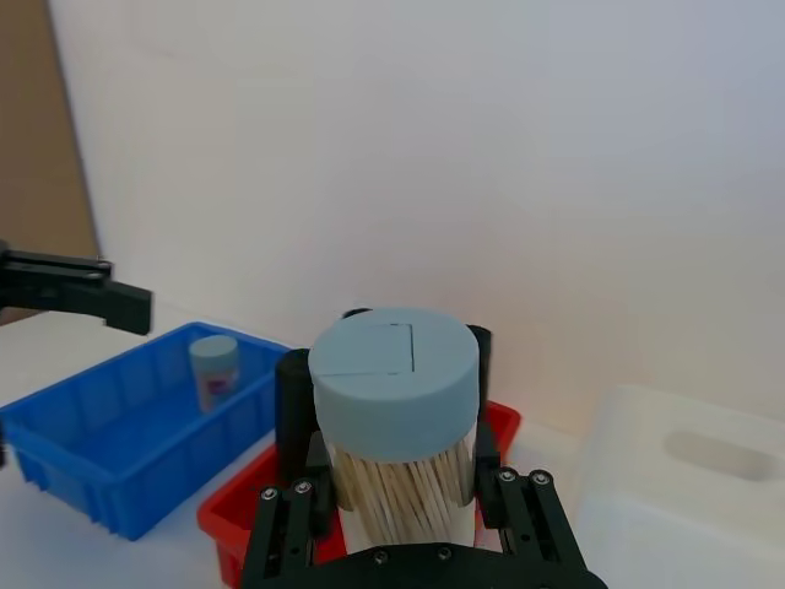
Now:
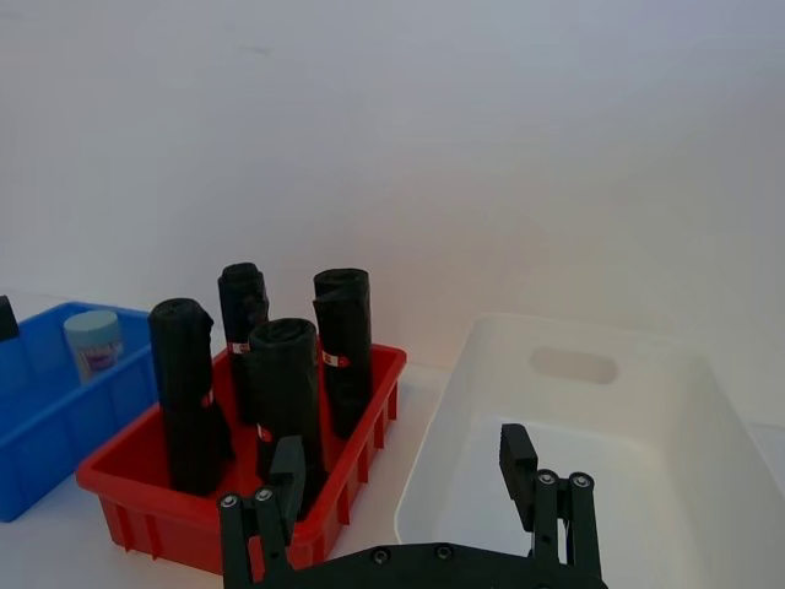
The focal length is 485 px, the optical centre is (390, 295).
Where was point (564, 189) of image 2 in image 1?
[724, 252]
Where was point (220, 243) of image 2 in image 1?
[335, 275]
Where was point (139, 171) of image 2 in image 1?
[266, 201]
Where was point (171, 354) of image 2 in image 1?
[292, 407]
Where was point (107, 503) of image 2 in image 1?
[222, 552]
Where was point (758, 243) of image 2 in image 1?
out of view
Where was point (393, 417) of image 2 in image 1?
hidden
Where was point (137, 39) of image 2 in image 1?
[277, 79]
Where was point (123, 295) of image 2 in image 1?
[240, 314]
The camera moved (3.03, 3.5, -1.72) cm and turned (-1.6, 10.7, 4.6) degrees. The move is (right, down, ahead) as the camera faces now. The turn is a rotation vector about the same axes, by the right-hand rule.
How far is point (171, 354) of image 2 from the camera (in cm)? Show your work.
In image 1: (292, 407)
Lens distortion: small
With the camera's turn undone = (292, 407) rotated by (1.6, -10.7, -4.6) degrees = (203, 410)
Shift in y = 410 − 354 = 56 px
Pixels from centre = 410 − 295 = 115 px
Depth = (focal length × move down − pixels from centre × move ahead) / shift = (485 × 3.5 − 115 × (-1.72)) / 56 = (1697.5 − (-197.8)) / 56 = 1895.3 / 56 = 33.8 cm
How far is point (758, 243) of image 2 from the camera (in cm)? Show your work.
In image 1: out of view, so can't triangulate
Depth by eye ≈ 43.1 cm
